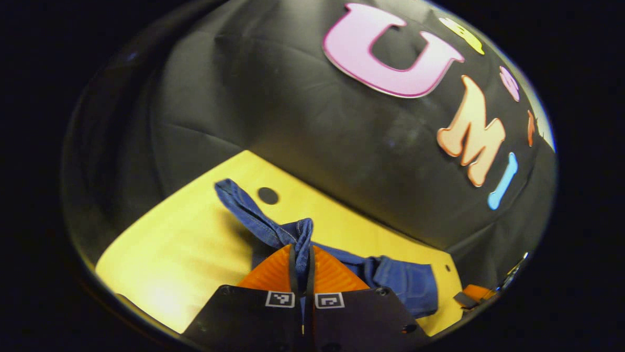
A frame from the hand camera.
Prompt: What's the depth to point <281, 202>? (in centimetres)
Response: 37.0 cm

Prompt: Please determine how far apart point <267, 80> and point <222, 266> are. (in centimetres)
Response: 43.3 cm

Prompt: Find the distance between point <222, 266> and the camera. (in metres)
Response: 0.171 m

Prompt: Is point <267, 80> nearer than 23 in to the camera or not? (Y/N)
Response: Y

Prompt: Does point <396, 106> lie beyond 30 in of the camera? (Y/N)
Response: N

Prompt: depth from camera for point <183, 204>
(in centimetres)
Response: 21.5 cm

